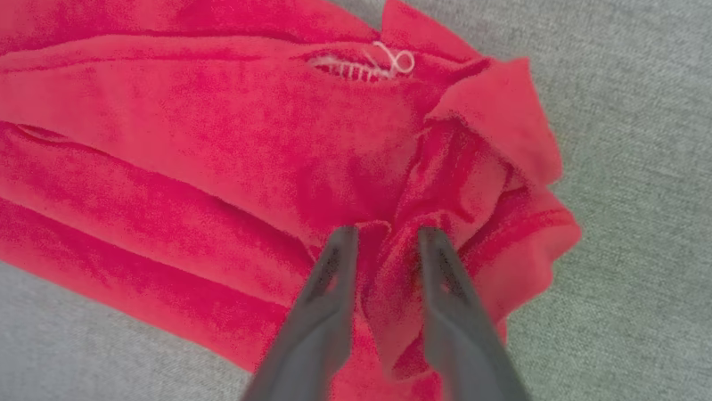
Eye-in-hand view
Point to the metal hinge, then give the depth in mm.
I can't spot any metal hinge.
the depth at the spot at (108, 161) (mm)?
137 millimeters.
